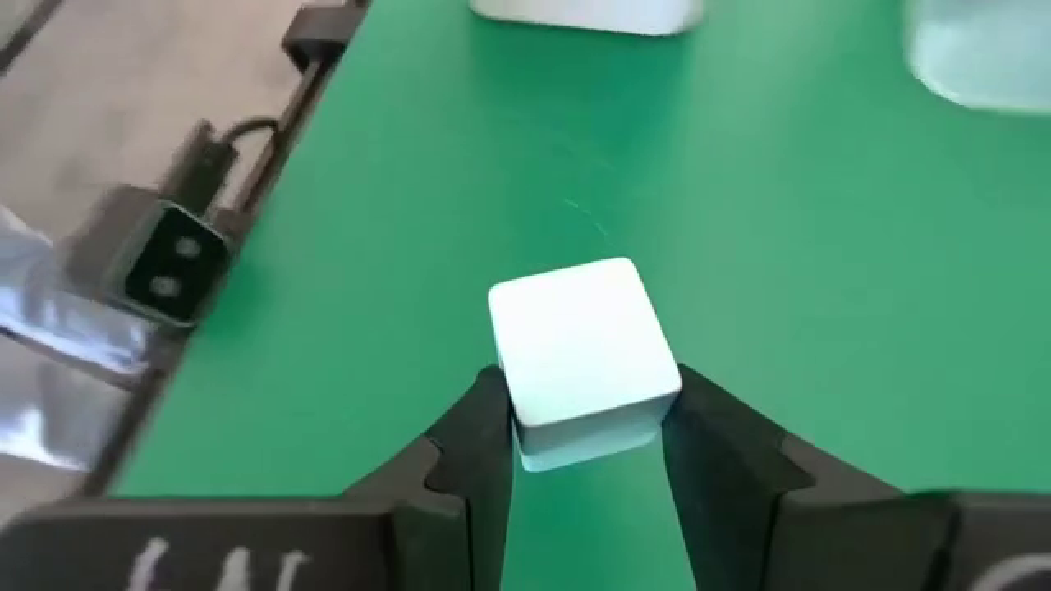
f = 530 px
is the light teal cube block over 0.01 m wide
Yes
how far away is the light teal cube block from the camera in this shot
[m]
0.094 m
